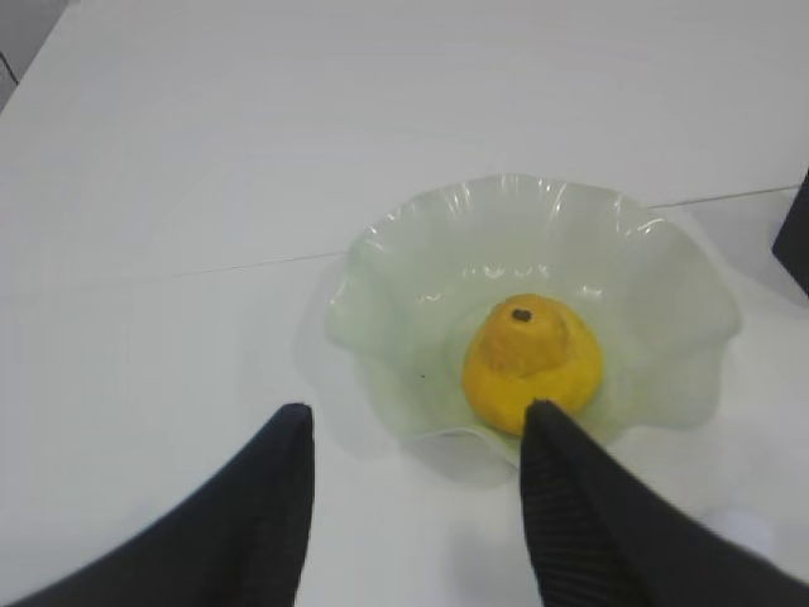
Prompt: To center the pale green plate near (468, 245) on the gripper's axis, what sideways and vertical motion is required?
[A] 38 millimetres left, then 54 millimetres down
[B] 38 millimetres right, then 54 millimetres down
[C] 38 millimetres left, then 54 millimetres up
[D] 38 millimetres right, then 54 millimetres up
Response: [B]

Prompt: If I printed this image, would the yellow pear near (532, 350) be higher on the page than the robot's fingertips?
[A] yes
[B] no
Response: [A]

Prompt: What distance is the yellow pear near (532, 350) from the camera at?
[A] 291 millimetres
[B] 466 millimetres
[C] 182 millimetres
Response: [A]

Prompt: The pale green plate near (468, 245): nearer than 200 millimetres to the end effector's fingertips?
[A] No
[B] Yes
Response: [A]

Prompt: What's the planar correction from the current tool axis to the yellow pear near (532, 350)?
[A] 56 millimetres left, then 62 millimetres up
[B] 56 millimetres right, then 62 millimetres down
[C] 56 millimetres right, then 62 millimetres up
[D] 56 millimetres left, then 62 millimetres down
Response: [B]

